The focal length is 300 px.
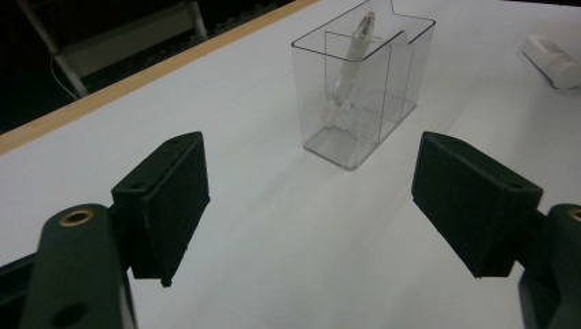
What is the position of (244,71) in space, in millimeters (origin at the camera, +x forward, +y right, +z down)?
(421, -65, -131)

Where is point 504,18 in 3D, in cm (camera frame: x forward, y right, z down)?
(45.3, 32.9, -22.4)

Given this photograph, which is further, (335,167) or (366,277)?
(335,167)

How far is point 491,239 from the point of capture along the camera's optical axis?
7.1cm

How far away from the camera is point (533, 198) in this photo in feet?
0.217

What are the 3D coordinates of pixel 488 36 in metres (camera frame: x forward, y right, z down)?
(0.417, 0.280, -0.181)

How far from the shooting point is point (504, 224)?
0.069 meters

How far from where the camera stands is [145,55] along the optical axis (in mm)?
1753

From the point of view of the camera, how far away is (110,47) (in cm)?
154.6

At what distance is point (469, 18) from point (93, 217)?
573mm

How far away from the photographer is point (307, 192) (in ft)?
0.821

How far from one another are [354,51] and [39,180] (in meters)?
0.331

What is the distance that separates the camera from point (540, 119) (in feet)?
0.922

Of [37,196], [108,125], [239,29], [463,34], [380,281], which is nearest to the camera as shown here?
[380,281]

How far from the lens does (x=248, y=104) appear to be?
1.177 ft

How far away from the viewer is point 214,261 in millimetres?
214

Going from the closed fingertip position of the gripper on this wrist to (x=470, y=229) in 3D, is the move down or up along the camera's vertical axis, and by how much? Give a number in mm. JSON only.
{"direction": "down", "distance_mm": 22}

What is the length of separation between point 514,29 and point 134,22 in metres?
1.759

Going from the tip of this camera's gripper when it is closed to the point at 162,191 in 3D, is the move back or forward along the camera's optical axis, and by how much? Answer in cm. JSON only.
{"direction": "back", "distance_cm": 3.0}

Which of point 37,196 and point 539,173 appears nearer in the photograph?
point 539,173

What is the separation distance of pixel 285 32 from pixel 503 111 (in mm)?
357

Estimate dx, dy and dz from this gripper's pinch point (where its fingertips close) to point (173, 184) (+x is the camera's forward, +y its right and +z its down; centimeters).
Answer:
(-2.3, -3.8, 1.0)

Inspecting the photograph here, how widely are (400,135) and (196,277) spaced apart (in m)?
0.219

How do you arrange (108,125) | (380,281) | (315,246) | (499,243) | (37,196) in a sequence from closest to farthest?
(499,243), (380,281), (315,246), (37,196), (108,125)

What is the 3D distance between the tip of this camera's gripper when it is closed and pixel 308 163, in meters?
0.167

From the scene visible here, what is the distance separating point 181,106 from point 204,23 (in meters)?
1.903
